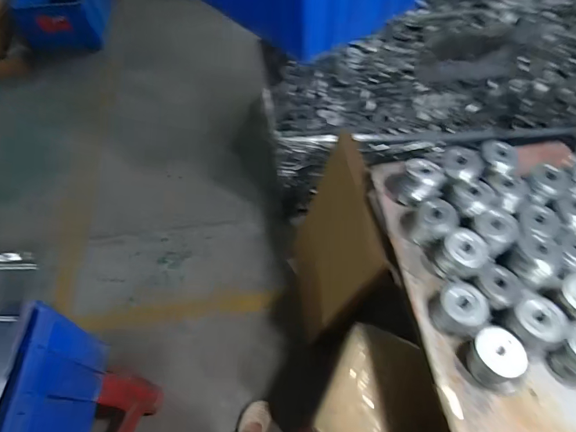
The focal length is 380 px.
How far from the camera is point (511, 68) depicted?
1355 millimetres

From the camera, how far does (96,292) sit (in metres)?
1.663

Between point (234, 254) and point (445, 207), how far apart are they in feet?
3.853

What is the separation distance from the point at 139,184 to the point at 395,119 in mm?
1256

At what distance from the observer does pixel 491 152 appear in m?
0.956

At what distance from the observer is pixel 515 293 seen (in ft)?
2.429

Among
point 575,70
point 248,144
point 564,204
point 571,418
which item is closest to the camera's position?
point 571,418

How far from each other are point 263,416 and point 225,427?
0.146 metres

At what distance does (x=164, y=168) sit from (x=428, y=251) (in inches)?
62.92

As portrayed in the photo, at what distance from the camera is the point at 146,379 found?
1376 millimetres

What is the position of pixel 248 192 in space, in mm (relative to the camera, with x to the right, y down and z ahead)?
(-212, -127, 2077)

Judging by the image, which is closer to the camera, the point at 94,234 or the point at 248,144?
the point at 94,234

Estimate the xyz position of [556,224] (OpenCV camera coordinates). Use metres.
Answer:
(0.588, 0.018, 0.819)

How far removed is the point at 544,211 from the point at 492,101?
748mm

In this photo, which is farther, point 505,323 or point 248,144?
point 248,144

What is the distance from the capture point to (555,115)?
59.87 inches

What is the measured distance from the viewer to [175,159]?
2.058m

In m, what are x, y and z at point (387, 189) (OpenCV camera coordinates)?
(0.268, -0.072, 1.021)

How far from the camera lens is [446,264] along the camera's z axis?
827 mm

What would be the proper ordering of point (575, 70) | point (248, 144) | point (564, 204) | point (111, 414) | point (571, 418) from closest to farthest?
point (571, 418), point (564, 204), point (111, 414), point (575, 70), point (248, 144)

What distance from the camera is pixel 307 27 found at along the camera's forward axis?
2.677ft

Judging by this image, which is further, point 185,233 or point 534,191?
point 185,233

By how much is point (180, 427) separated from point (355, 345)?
31.14 inches
